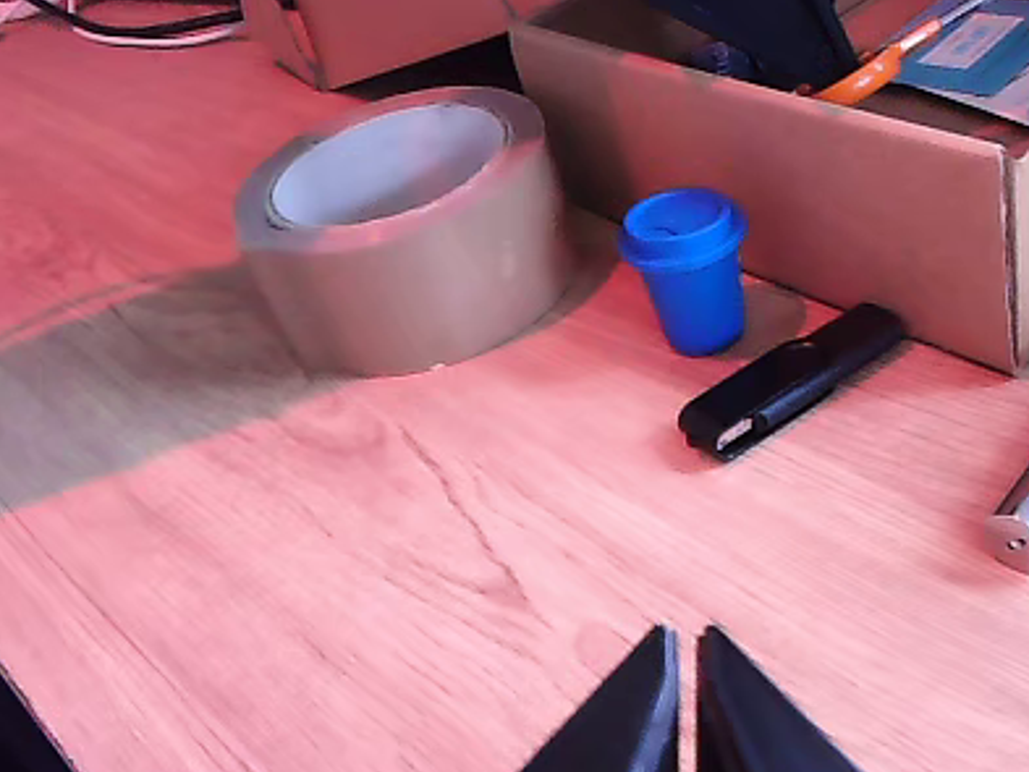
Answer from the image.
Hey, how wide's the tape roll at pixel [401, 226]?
0.102 m
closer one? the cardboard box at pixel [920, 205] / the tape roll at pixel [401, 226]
the cardboard box
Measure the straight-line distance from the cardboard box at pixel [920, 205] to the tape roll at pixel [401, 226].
0.153 m
